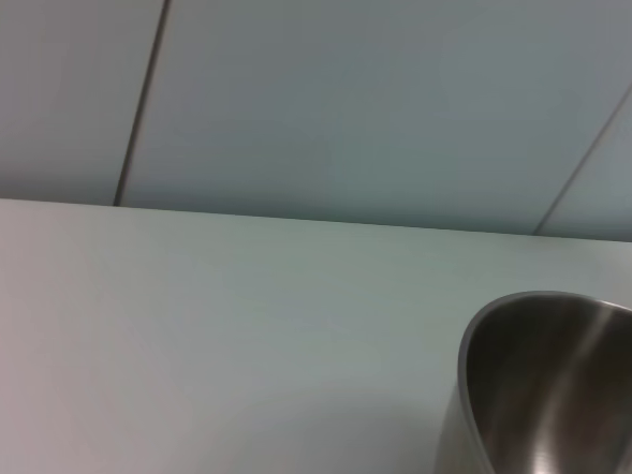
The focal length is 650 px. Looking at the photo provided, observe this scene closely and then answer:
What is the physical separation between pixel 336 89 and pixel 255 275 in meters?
0.131

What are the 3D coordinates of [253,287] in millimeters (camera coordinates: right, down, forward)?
(-35, 29, 371)

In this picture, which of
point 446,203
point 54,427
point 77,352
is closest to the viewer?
point 54,427

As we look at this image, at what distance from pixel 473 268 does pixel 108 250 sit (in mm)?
273

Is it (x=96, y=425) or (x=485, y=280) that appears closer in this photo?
(x=96, y=425)

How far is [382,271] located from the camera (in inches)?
17.34

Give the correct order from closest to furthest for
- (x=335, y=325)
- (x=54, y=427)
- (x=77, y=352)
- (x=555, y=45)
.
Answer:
1. (x=54, y=427)
2. (x=77, y=352)
3. (x=335, y=325)
4. (x=555, y=45)

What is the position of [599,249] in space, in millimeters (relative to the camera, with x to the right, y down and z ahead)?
(272, 12, 634)

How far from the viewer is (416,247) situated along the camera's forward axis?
49.0cm

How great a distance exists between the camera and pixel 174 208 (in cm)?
42.8

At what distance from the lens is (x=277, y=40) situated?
0.381 m

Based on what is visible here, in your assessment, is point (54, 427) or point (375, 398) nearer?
point (54, 427)

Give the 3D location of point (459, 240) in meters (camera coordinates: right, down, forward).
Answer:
(0.116, 0.003, 0.528)

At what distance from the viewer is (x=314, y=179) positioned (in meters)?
0.458

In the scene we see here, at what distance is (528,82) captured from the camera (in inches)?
18.99

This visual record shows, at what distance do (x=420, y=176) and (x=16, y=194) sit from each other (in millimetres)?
279

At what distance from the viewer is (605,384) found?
0.978ft

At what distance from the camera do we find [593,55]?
497 mm

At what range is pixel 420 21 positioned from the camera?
1.342 feet

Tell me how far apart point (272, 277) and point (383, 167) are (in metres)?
0.139

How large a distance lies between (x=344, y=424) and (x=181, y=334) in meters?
0.089

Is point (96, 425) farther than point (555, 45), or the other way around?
point (555, 45)

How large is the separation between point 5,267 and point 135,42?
13.6 cm
